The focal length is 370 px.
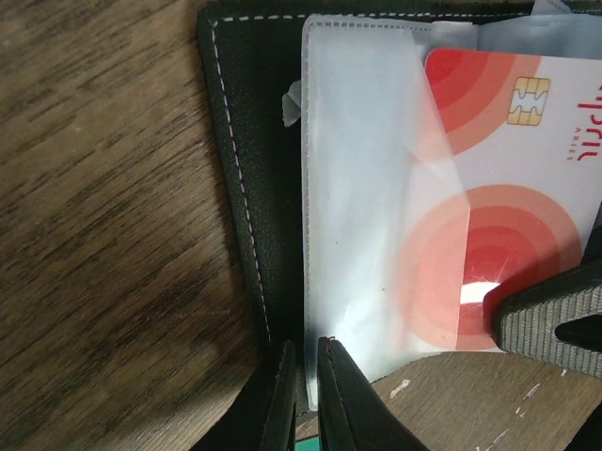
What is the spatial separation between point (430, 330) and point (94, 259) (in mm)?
94

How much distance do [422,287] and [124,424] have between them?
83mm

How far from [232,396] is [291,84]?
0.078 m

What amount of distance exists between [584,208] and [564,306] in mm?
28

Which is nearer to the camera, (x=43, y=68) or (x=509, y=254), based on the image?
(x=43, y=68)

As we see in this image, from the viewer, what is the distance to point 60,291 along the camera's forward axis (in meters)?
0.070

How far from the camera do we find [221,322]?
88mm

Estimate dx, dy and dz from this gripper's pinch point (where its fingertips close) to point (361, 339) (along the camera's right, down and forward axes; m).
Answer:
(0.015, -0.004, 0.007)

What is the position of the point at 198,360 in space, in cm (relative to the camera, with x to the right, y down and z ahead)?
(-2.5, 3.1, 8.8)

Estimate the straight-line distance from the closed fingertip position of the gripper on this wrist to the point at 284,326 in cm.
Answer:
1.1

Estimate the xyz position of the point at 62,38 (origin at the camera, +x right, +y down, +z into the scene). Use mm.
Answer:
(-41, -32, 61)

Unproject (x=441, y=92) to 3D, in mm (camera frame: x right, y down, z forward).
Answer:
(34, -33, 90)

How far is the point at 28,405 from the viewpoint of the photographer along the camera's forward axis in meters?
0.072

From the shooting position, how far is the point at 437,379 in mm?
137

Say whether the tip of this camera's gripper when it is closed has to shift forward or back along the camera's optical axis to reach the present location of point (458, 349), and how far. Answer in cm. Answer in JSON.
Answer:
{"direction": "forward", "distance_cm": 2.3}

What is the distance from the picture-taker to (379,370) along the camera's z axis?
0.362 ft

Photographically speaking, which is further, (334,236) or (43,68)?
(334,236)

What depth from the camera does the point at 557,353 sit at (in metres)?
0.105

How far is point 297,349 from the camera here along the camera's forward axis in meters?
0.100

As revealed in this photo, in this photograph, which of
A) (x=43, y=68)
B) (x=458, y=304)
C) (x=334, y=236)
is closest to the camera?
(x=43, y=68)

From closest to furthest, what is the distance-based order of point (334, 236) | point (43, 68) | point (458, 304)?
point (43, 68)
point (334, 236)
point (458, 304)

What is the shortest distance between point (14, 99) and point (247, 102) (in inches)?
1.58

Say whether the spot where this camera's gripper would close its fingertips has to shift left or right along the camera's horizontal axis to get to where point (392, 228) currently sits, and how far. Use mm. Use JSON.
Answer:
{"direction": "right", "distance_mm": 22}

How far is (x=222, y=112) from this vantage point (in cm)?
7.5

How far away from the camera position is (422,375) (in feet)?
0.432

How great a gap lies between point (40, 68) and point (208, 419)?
84 mm
